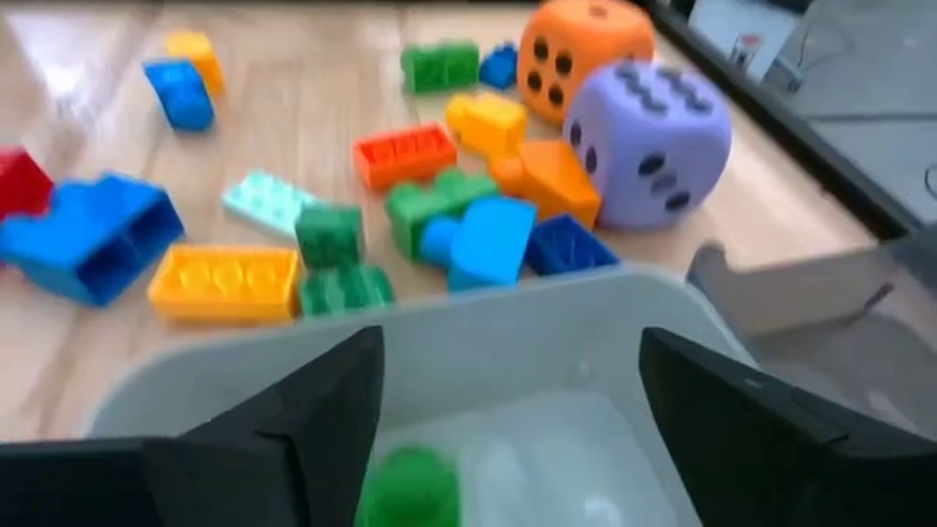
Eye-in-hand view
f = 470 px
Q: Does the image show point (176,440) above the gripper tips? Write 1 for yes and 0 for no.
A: 0.
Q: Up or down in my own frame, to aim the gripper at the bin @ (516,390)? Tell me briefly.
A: It's down in the gripper's frame.
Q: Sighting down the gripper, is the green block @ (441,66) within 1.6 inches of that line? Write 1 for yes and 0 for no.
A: 0
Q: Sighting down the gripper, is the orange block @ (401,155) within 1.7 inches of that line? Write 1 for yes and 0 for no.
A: 0
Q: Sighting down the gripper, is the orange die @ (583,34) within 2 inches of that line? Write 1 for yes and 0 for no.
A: 0
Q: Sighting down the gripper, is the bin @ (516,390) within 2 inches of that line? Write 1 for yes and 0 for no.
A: 0
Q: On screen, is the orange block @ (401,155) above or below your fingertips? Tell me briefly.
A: The orange block @ (401,155) appears above the fingertips in the image.
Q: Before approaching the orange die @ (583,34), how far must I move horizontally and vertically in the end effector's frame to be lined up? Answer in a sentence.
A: It's 2.7 inches right and 3.6 inches up in the gripper's frame.
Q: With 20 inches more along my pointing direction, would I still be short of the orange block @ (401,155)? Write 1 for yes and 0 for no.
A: 0
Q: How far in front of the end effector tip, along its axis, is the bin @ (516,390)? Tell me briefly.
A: Around 3.4 inches forward.
